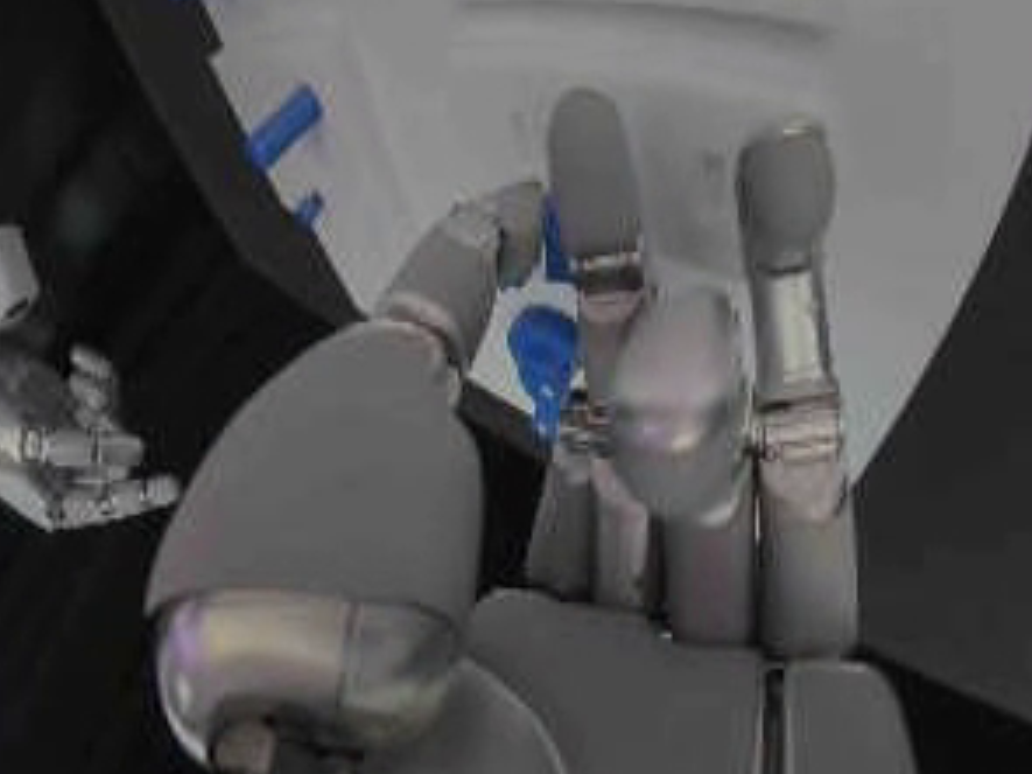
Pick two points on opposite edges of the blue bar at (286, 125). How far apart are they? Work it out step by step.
Actual span ≈ 3.7 cm
Endpoints: (251, 161), (316, 96)
Span in the image = √((316 - 251)² + (161 - 96)²) = 92 px
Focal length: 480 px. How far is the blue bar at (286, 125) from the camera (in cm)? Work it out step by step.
Distance from the camera = focal length · actual span / span in the image = 480 · 3.7 / 92 = 19.3 cm
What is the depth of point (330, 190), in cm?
24.5
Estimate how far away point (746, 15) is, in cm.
9.5
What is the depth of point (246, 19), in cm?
20.5
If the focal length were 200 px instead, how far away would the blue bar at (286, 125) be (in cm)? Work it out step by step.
Distance from the camera = focal length · actual span / span in the image = 200 · 3.7 / 92 = 8.0 cm
